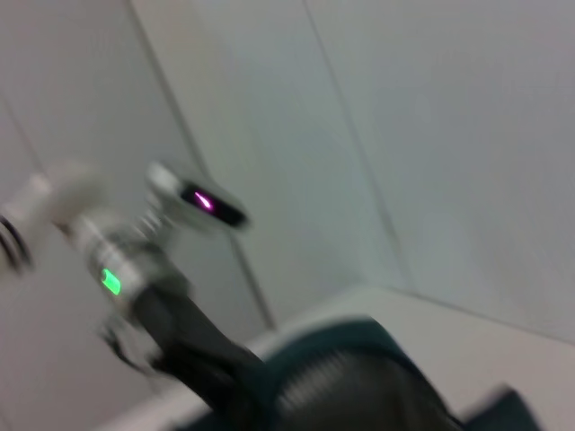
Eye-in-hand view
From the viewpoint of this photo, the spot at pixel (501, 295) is 61.2cm away.
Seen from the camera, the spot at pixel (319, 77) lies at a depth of 74.3cm.
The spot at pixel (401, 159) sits 66.3cm from the camera.
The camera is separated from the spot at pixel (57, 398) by 158.8cm.
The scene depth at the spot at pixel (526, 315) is 59.3cm.
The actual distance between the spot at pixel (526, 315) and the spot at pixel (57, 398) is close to 142.6cm.
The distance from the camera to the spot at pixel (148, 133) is 146.8cm.
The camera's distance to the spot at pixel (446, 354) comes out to 64.8cm.
